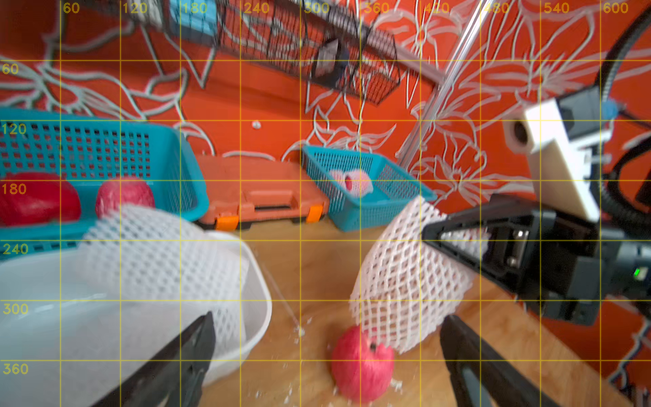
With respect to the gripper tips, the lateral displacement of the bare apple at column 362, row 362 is 3.7 centimetres right.
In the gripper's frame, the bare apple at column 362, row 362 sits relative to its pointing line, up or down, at 18.4 centimetres down.
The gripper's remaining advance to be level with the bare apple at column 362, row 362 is 8.8 centimetres.
